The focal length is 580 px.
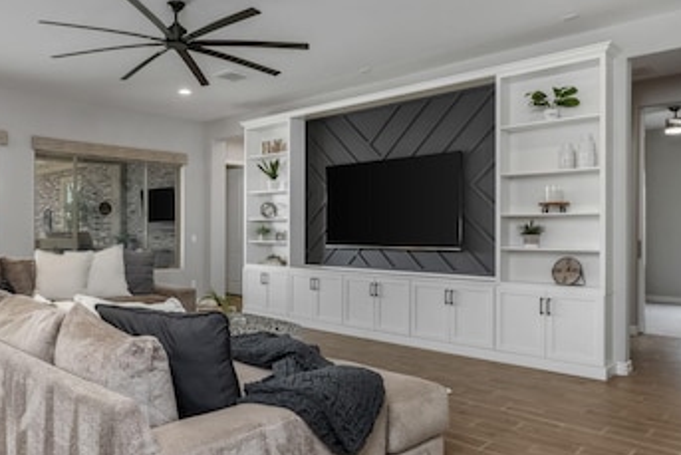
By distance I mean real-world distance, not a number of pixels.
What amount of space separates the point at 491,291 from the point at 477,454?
242cm

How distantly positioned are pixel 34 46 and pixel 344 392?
441cm

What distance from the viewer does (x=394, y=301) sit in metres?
5.96

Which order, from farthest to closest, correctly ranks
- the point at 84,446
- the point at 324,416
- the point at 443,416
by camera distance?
the point at 443,416
the point at 324,416
the point at 84,446

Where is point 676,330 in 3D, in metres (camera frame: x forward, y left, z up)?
(7.33, -3.83, -1.22)

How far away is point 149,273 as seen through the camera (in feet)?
19.0

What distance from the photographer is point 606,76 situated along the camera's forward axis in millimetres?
4865

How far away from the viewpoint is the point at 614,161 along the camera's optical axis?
16.2ft

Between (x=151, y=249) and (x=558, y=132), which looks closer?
(x=558, y=132)

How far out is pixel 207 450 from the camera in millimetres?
1550

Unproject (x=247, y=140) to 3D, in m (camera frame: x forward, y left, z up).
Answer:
(7.45, 1.25, 1.13)

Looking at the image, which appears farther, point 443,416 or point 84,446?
point 443,416

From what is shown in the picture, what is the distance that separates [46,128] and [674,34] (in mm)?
6197

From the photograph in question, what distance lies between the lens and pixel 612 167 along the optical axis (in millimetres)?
4923

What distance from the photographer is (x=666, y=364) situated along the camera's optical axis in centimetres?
541

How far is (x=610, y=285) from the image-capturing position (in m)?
4.92

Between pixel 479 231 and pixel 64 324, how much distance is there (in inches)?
178

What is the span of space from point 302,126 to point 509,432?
461 cm

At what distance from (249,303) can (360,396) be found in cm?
546

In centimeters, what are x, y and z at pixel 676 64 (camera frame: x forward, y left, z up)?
(536, -276, 136)

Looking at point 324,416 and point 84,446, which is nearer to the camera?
point 84,446

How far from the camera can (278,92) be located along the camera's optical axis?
22.6 ft

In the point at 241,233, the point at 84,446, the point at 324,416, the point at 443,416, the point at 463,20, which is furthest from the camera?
the point at 241,233
